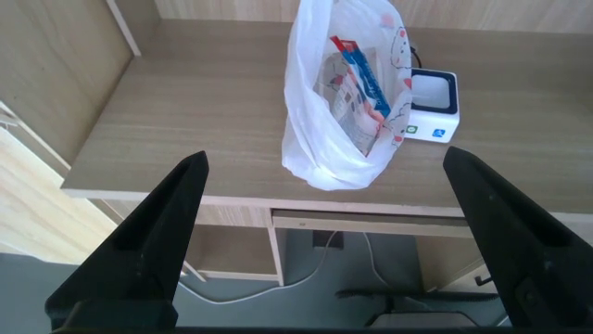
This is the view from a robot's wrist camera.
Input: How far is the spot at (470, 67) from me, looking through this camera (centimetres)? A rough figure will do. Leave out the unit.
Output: 64
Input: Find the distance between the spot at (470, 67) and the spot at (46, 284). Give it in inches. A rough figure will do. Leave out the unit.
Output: 57
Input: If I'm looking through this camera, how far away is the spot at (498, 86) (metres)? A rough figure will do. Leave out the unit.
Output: 0.60
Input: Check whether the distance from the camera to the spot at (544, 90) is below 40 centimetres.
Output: no
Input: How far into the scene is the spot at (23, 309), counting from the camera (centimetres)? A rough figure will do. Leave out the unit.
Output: 104
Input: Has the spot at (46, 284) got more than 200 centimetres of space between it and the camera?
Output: no
